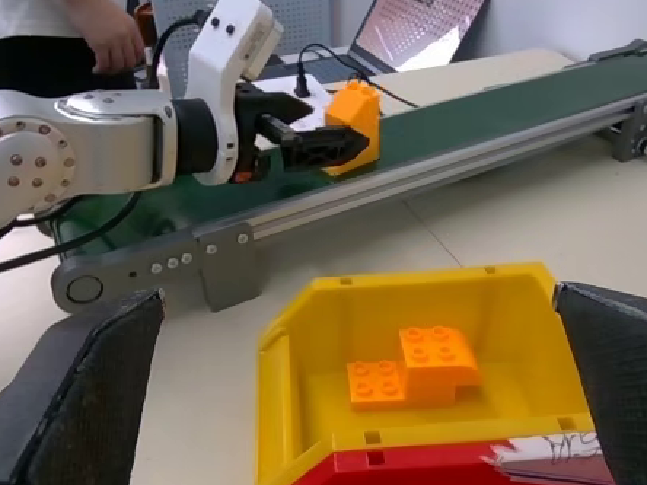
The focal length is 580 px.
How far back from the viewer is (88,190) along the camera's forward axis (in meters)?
0.35

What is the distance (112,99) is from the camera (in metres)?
0.36

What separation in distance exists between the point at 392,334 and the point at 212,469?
0.442 feet

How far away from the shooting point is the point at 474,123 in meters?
0.55

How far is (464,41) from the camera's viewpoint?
108.4 cm

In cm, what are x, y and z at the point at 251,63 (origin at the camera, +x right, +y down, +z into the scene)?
(-5.0, -12.4, 39.6)

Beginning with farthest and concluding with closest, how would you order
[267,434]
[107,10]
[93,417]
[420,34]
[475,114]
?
[420,34] > [107,10] > [475,114] > [267,434] > [93,417]

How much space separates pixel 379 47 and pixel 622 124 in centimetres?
83.4

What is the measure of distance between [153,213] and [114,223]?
0.101 feet

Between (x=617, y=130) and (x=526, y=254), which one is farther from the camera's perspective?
(x=617, y=130)

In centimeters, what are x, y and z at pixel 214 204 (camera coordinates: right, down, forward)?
(-8.3, -2.9, 43.7)

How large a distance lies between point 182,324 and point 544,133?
0.37 metres

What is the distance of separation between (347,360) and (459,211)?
232 millimetres

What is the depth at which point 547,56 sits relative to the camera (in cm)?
88.0

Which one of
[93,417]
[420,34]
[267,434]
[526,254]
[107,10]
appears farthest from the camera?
[420,34]

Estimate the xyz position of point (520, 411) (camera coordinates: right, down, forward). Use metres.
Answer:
(0.119, 0.102, 0.348)

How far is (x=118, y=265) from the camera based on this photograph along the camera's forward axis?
0.38 m

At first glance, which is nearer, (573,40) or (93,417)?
(93,417)

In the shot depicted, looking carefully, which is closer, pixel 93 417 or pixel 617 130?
pixel 93 417

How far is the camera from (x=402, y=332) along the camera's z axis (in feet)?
1.17

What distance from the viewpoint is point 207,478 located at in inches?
12.69

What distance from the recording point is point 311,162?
1.398 feet

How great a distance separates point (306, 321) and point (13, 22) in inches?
31.33
